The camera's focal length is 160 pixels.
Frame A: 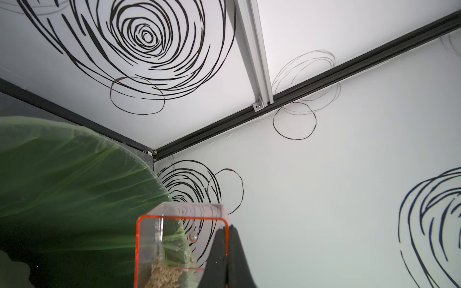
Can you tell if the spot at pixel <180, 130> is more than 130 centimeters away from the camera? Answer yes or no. no
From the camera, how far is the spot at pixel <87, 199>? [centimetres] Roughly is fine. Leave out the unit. 17
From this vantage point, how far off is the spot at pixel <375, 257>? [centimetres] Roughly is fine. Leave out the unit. 32
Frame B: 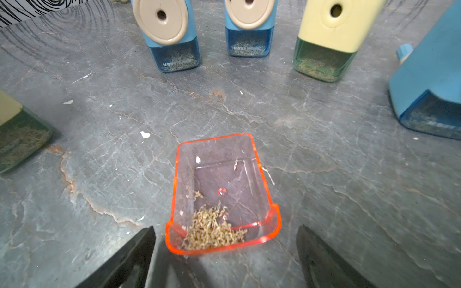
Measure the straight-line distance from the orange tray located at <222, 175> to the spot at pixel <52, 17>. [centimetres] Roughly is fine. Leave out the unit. 51
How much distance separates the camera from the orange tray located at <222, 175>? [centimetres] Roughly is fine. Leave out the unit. 12
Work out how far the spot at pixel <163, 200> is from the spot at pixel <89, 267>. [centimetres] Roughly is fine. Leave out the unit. 5
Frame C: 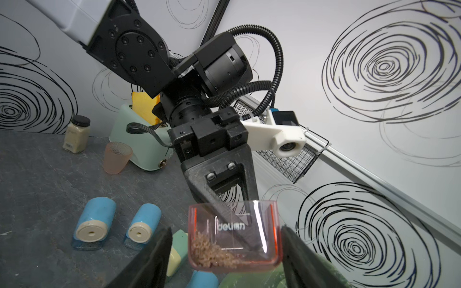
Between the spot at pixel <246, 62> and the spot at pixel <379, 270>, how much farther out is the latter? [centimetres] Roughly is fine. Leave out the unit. 24
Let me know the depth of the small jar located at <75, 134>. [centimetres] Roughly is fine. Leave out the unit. 48
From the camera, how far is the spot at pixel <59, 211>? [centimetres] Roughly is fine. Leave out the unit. 36
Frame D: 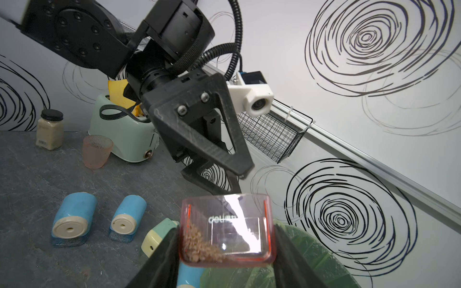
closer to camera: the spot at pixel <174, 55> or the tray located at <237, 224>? tray located at <237, 224>
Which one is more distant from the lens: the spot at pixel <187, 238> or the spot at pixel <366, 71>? spot at pixel <366, 71>
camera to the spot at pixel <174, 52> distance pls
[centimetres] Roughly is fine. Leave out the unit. 16
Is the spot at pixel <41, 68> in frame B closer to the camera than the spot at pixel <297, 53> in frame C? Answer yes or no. yes
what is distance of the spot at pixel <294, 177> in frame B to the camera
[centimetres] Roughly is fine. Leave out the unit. 12
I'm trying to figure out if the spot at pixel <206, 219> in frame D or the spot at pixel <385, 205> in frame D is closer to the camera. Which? spot at pixel <206, 219> in frame D
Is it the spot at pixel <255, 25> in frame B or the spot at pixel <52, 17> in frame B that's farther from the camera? spot at pixel <52, 17> in frame B
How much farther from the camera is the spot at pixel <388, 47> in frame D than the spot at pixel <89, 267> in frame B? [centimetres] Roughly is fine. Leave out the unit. 31
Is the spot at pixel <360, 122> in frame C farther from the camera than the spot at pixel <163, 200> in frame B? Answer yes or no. yes
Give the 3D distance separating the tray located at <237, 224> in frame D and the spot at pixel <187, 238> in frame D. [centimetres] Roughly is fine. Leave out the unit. 3
